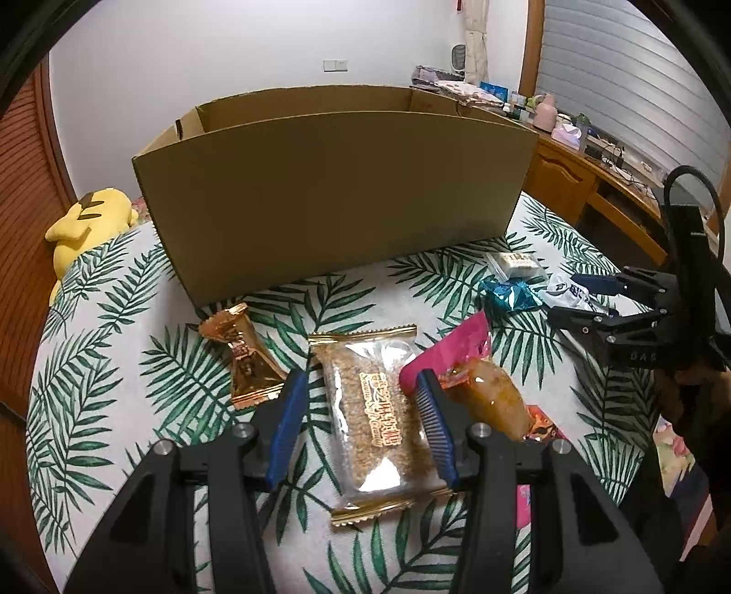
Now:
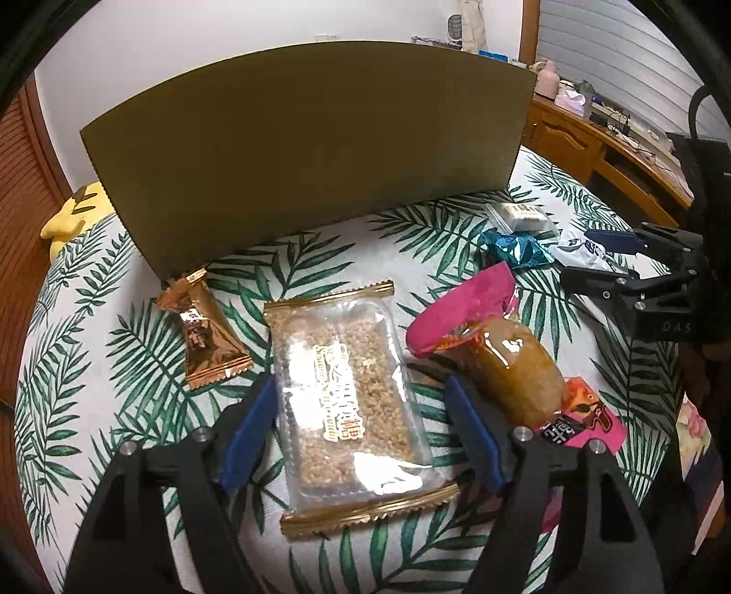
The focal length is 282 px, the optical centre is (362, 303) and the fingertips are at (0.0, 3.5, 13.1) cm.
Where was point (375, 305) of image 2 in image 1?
[405, 343]
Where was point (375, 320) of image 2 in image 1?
[405, 355]
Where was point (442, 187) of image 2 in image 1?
[449, 236]
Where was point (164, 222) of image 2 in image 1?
[208, 258]
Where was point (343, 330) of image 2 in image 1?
[382, 362]
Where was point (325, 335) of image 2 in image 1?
[369, 365]
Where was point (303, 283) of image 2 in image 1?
[333, 320]
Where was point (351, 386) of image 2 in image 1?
[390, 405]
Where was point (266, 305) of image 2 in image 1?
[312, 338]
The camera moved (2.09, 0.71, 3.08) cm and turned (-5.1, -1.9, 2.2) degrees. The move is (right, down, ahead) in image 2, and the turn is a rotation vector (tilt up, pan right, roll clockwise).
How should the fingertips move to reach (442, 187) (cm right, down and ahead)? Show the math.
Match in image 1: (449, 236)
Lens distortion: too large to triangulate
Estimated depth ~ 20.3 cm
Right of the camera ~ 6.2 cm
Down from the camera ~ -9.2 cm
From the fingertips = (right, down, depth) - fingertips = (6.2, -9.2, 20.3) - (0.0, 3.5, 13.1) = (6.2, -12.7, 7.2) cm
Is that point where the fingertips would close? no
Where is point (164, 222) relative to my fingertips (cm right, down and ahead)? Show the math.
Match in image 1: (208, 258)
Lens distortion: too large to triangulate
Estimated depth ~ 13.2 cm
Right of the camera ~ -11.8 cm
Down from the camera ~ -4.8 cm
From the fingertips = (right, down, depth) - fingertips = (-11.8, -4.8, 13.2) - (0.0, 3.5, 13.1) = (-11.8, -8.3, 0.1) cm
Is that point where the fingertips would close? no
